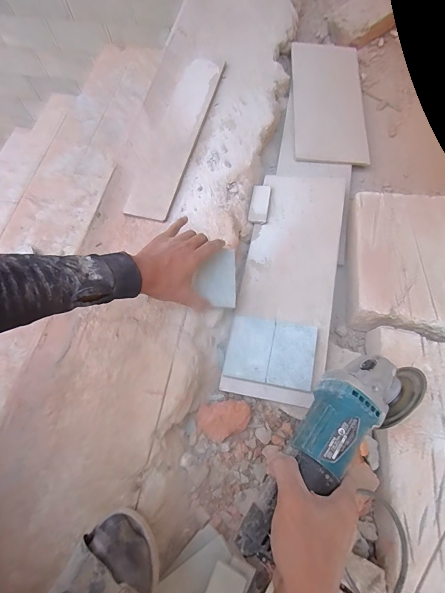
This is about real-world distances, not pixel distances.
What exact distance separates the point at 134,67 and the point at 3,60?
579 millimetres

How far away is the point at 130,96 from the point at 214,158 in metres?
0.52

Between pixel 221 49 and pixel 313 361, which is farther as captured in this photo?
pixel 221 49

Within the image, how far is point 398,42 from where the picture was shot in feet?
2.79

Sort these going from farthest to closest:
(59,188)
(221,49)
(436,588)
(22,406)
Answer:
(59,188), (221,49), (22,406), (436,588)

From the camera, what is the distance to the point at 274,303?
0.57 m

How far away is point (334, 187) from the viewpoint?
637mm

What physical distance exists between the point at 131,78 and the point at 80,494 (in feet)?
3.47

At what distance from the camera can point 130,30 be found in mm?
1051

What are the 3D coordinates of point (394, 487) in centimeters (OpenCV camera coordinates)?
(21.9, 24.5, 42.7)

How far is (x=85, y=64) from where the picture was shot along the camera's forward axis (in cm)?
115.2

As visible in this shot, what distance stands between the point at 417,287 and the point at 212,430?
1.276ft

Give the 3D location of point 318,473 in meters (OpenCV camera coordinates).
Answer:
(0.091, 0.169, 0.318)

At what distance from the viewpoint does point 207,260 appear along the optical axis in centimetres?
52.8

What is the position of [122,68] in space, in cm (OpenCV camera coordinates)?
(-30.5, -69.5, 101.9)

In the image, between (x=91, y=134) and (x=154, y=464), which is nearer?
(x=154, y=464)

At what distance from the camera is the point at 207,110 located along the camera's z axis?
69.2 centimetres

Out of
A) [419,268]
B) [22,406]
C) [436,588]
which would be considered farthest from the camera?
[419,268]

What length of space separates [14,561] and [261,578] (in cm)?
32.4

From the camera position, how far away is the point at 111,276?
1.271 ft

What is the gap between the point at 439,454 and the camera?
438mm

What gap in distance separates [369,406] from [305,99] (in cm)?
68.3

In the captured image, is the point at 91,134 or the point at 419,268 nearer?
the point at 419,268
